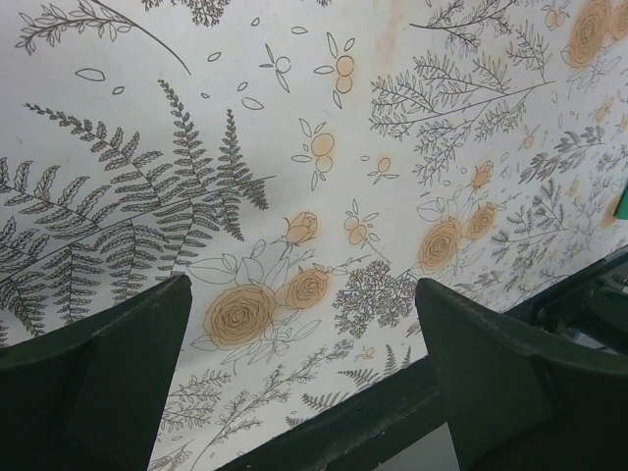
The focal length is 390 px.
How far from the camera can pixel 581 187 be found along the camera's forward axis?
33.8cm

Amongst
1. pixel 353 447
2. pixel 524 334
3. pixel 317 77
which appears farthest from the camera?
pixel 353 447

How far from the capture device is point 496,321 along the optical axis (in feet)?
0.320

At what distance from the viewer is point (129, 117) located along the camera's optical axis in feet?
0.460

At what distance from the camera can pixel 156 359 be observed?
0.381 feet

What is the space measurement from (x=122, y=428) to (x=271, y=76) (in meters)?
0.136

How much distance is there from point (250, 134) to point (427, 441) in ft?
1.237

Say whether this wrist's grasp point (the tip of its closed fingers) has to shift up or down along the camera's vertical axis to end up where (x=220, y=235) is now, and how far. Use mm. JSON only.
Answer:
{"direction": "up", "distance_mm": 20}

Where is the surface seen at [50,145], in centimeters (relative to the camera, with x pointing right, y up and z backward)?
(-8.9, 3.2, -13.2)

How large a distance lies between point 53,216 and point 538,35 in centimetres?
27.5

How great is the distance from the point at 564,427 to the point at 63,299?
6.67 inches

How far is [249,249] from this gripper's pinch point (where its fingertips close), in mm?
51

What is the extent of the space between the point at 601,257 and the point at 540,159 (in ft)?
0.751

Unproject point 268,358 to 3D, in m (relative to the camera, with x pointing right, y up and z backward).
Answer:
(-0.023, -0.071, -0.229)

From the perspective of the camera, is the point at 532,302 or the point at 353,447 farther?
the point at 532,302

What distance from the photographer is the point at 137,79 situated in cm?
13.7

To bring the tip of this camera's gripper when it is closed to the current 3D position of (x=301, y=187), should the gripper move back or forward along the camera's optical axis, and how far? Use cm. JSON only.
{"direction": "forward", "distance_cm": 4.2}

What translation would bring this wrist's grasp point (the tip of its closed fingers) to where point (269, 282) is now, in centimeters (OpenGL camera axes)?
(-1.8, -0.5, -5.6)

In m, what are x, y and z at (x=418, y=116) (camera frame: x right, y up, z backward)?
(0.061, 0.067, -0.209)

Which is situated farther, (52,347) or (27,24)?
(27,24)

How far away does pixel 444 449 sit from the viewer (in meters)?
0.426

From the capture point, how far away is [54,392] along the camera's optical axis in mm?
69

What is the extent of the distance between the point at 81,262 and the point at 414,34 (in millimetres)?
183

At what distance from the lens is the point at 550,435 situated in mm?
68

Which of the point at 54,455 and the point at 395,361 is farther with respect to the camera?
the point at 395,361

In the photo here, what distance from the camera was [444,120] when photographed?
220mm

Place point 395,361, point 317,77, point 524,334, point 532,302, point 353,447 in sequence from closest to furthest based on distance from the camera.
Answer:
point 524,334 < point 317,77 < point 395,361 < point 353,447 < point 532,302
